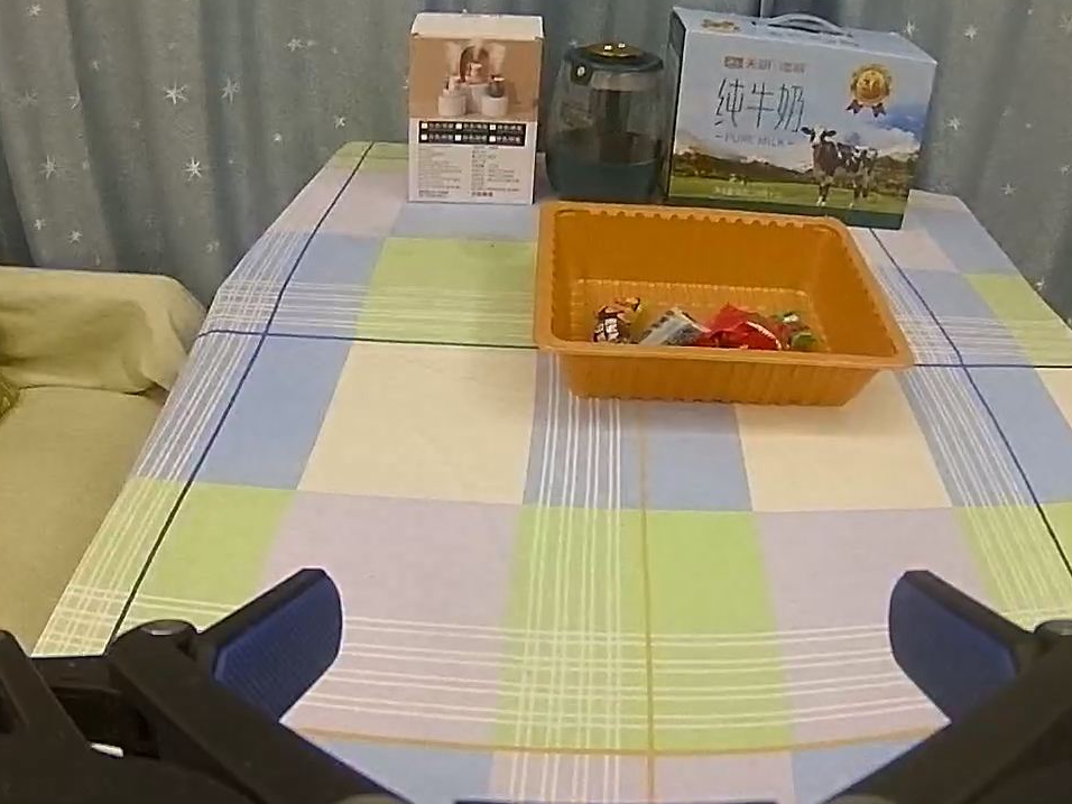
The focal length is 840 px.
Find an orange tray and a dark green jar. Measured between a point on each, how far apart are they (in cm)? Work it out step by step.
Orange tray: pixel (719, 384), depth ~ 59.8 cm
Dark green jar: pixel (609, 122), depth ~ 82.3 cm
Gap in the image plane ~ 27.4 cm
Depth gap = 82.3 - 59.8 = 22.5 cm
Total distance = sqrt(gap in the image plane**2 + depth gap**2) = sqrt(27.4**2 + 22.5**2) = 35.5 cm
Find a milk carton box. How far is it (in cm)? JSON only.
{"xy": [797, 120], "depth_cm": 83.0}
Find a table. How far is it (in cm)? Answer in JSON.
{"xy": [416, 440], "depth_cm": 55.7}
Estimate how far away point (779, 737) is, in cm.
39.2
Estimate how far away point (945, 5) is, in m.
0.937
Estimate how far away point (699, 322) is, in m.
0.692
